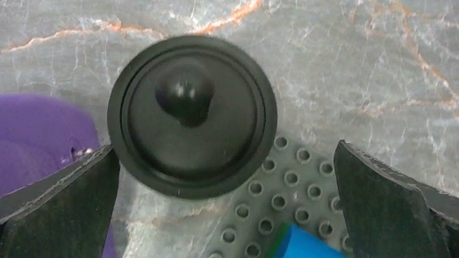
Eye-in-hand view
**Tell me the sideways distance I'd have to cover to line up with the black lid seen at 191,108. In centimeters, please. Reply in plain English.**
Maybe 1.0 cm left.

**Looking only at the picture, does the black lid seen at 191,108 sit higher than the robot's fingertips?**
Yes.

